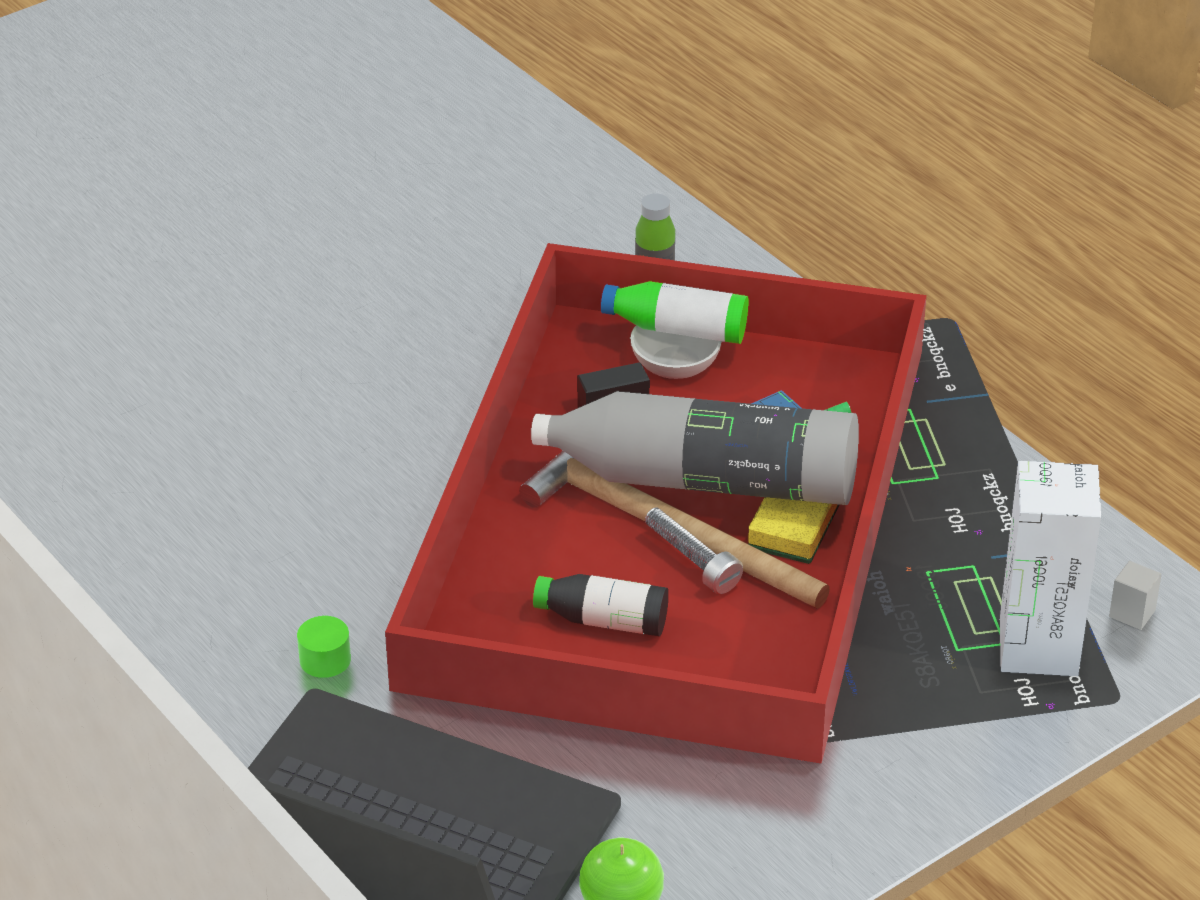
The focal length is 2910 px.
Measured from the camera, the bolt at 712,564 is 8.9 ft away.
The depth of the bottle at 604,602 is 8.8 ft.
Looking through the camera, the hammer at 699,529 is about 9.1 ft away.
